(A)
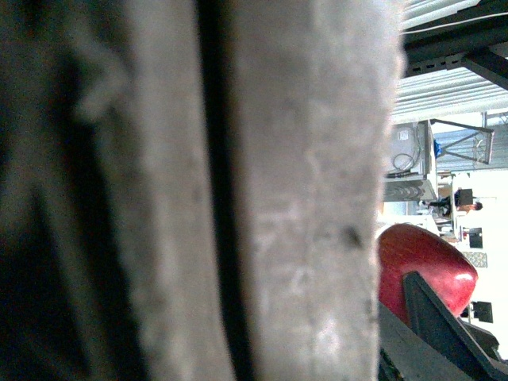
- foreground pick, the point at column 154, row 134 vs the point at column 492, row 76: the point at column 154, row 134
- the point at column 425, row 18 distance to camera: 59.5 cm
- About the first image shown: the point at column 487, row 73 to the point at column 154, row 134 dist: 68.5 cm
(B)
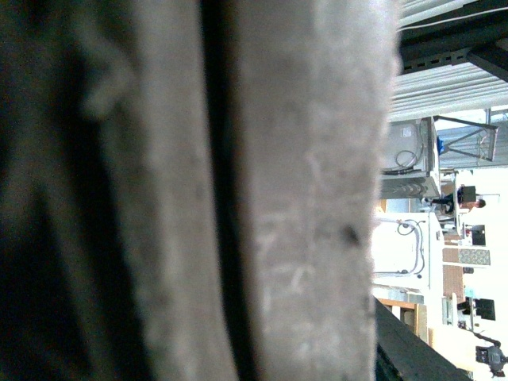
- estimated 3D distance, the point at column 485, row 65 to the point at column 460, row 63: 4.1 cm
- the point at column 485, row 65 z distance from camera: 55.7 cm
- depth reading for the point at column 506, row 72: 53.7 cm
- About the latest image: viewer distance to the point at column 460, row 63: 58.5 cm
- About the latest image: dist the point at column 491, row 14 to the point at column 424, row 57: 11.5 cm
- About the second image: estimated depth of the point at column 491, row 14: 55.1 cm
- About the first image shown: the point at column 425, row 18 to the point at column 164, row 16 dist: 71.0 cm
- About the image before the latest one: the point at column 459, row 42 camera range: 56.9 cm
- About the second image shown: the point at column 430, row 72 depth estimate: 62.4 cm
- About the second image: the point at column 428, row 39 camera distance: 60.1 cm
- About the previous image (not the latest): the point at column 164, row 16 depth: 5.2 cm
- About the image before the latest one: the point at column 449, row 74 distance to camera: 65.1 cm
